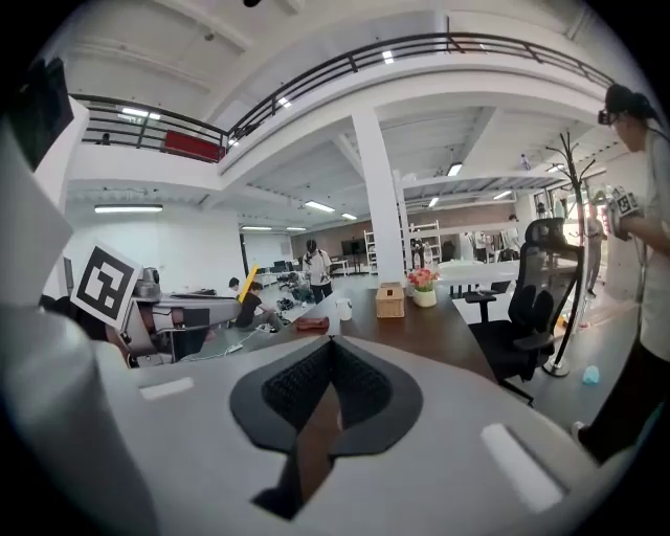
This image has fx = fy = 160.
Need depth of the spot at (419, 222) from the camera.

459.7 centimeters

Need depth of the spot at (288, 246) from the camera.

558.5 centimeters

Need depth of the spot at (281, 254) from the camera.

549.0 centimeters

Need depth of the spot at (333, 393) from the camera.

33.6 centimeters

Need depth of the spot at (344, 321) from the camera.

70.9 centimeters

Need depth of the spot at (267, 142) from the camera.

150.0 centimeters

